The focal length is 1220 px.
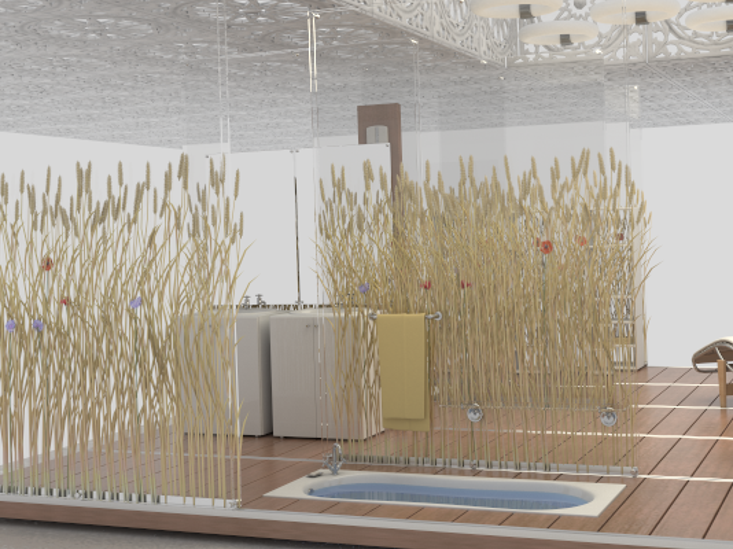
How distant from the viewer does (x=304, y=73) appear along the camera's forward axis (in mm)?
8382

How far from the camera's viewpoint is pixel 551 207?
6478mm

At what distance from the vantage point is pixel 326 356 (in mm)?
7027

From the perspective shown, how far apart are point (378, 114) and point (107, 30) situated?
63.3 inches

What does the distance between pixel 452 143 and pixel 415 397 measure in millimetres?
1413

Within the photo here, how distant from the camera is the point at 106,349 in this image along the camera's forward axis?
6113mm

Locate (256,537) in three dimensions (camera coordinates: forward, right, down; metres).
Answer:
(6.03, -0.55, 1.29)

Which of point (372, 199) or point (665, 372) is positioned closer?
point (372, 199)

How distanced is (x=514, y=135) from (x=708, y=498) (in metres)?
2.12

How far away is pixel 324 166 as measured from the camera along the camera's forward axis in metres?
6.98

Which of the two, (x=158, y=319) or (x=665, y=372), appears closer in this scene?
(x=158, y=319)

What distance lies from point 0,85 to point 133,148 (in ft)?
2.91

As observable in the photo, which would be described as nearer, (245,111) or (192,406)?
(192,406)

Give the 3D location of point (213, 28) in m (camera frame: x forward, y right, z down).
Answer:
(5.80, -0.73, -1.18)

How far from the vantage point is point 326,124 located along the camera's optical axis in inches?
274

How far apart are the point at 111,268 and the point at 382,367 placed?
5.37 ft

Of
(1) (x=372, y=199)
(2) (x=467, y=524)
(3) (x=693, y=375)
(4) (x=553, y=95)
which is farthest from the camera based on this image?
(3) (x=693, y=375)

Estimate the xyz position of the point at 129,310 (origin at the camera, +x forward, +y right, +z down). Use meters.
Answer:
(6.05, -1.18, 0.18)

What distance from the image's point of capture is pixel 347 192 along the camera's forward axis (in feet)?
22.7

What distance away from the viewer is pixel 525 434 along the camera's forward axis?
659 cm

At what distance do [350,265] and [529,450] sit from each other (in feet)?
4.70

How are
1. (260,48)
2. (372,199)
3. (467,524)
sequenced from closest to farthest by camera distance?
(467,524), (372,199), (260,48)

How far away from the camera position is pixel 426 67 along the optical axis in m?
6.72
